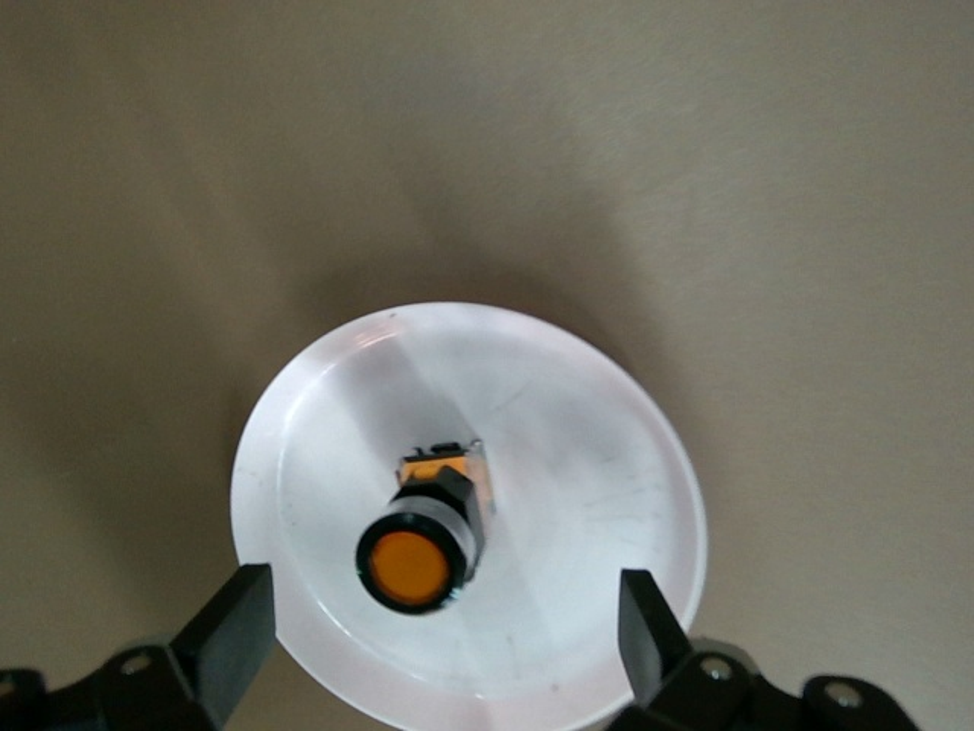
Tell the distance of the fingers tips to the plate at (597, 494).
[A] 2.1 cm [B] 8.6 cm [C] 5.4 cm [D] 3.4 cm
B
